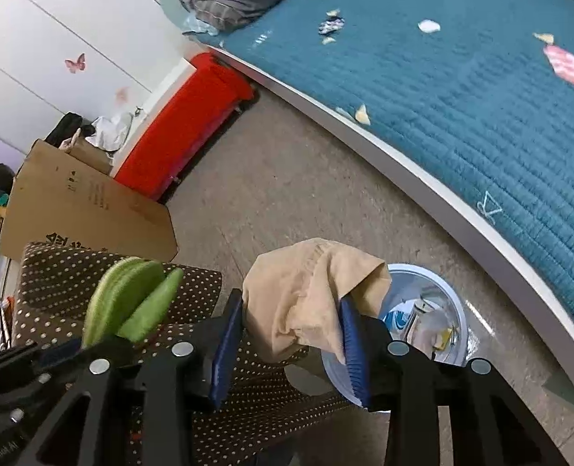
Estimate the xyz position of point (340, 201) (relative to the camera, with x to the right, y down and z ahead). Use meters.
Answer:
(0.165, -0.098, 0.863)

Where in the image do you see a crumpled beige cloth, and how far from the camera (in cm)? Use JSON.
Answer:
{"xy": [308, 295], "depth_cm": 10.9}

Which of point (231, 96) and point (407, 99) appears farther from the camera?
point (231, 96)

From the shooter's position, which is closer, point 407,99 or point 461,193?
point 461,193

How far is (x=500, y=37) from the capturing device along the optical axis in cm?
26.1

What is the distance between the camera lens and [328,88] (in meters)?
0.440

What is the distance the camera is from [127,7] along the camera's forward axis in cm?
92.8

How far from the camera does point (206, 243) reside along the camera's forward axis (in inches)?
45.67

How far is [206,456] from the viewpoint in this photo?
0.212m

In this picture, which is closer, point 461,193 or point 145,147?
point 461,193

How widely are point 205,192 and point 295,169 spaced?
0.499 m

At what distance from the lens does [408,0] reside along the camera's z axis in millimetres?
406

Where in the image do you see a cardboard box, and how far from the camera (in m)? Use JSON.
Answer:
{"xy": [82, 208], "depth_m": 0.904}

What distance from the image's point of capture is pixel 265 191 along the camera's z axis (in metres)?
1.069

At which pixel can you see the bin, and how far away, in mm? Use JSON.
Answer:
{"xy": [458, 311], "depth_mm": 356}

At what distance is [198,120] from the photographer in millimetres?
1248

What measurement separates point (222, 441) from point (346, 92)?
0.509m

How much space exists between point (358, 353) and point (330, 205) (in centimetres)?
81.8

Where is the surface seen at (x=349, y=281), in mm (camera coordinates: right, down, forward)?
(25, 20, 113)

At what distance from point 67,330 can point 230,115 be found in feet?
4.721
